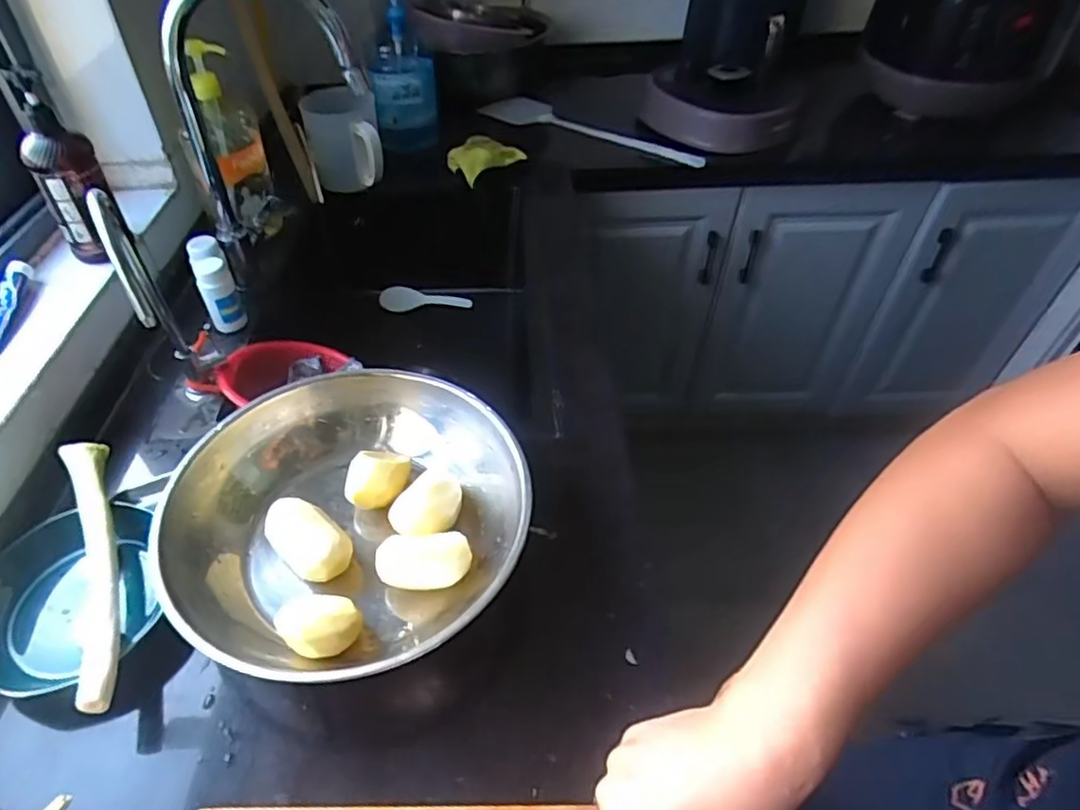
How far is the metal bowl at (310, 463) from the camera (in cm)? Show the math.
Endpoints: (150, 525), (531, 525)
True size: about 33.7 cm
Size in the image = 531 - 150 = 381 px
Focal length: about 640 px
Depth = focal length * true size / size in the image = 640 * 33.7 / 381 = 56.6 cm
